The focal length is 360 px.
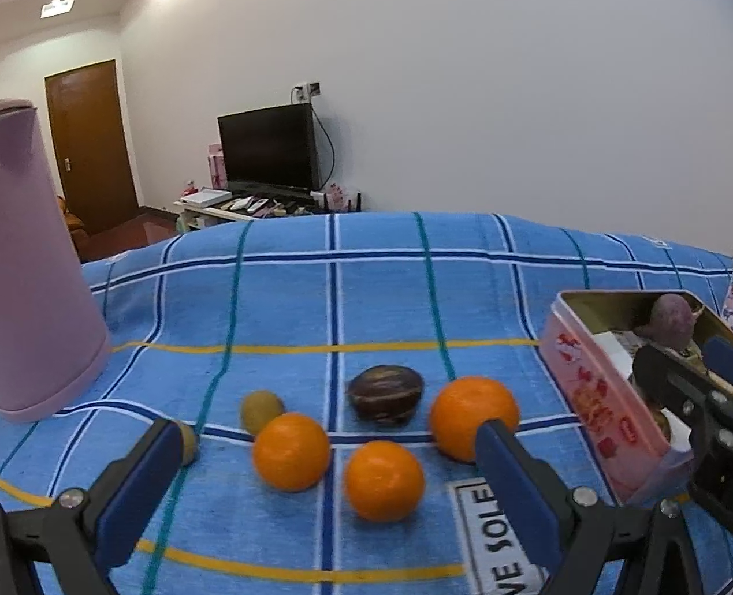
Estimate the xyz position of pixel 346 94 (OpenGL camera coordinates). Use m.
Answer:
(-0.067, 0.940, -1.442)

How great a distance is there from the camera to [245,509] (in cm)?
13.8

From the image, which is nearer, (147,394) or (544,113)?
(147,394)

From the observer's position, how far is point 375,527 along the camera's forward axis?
0.442 ft

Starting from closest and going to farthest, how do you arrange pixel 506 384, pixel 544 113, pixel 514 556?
pixel 514 556, pixel 506 384, pixel 544 113

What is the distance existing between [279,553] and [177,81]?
3161 millimetres

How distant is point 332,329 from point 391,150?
136.3 cm

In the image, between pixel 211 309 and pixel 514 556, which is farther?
pixel 211 309

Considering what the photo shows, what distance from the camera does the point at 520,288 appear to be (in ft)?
0.922

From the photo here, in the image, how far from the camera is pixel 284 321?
0.848 feet

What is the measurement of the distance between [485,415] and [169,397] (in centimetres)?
18.6

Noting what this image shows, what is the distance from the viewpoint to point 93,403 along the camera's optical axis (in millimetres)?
175

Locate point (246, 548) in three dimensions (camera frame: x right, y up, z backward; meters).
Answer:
(-0.050, -0.111, -0.120)

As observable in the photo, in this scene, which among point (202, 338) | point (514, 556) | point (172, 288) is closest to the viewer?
point (514, 556)

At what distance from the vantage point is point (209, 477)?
150 millimetres

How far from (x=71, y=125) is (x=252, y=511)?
4.465 m

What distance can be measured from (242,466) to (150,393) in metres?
0.085

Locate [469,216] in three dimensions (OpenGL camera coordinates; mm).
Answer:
(96, 76, -313)

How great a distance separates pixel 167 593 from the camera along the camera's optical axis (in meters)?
0.091

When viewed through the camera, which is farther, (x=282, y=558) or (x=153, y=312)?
(x=153, y=312)

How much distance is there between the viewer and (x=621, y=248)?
0.298 m

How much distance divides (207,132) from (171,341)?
2522mm

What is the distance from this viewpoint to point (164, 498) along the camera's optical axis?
0.134 metres
